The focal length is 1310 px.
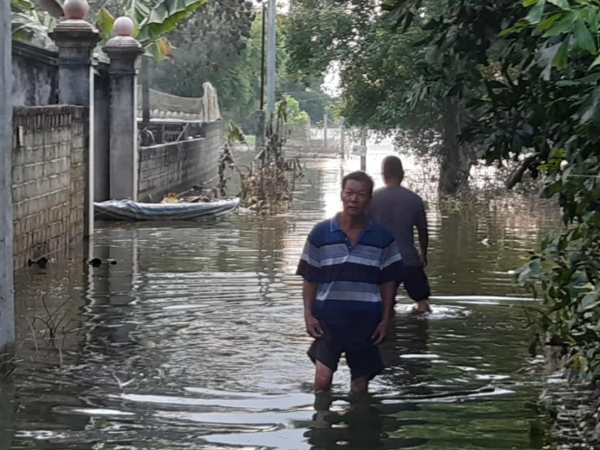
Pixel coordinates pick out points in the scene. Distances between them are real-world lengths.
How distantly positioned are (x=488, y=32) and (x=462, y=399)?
257 centimetres

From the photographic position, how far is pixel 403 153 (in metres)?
39.5

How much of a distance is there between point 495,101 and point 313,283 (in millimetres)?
1649

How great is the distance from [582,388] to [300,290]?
605 centimetres

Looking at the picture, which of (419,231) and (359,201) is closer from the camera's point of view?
(359,201)

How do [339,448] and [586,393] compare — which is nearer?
[339,448]

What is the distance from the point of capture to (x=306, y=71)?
3337 cm

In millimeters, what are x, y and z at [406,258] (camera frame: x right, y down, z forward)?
(982, 312, 12214)

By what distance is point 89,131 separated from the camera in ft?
66.8

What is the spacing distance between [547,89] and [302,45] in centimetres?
2526

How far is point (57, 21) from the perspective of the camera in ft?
104

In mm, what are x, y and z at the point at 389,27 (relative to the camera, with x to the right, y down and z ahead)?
(650, -1435, 9559)

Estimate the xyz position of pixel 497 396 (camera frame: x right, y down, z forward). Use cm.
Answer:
(141, 123, 947)

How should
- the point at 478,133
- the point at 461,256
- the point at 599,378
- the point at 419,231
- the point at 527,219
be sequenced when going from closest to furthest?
the point at 599,378, the point at 478,133, the point at 419,231, the point at 461,256, the point at 527,219

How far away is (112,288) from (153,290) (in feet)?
1.57

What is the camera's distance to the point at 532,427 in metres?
8.09

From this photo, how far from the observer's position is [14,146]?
51.9 feet

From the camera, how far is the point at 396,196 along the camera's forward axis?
12172mm

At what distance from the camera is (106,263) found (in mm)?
17408

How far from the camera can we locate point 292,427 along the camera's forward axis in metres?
8.32

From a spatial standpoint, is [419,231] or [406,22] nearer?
[406,22]

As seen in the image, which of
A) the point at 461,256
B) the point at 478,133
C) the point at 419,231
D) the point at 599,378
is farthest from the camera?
the point at 461,256

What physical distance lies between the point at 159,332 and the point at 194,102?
105 ft
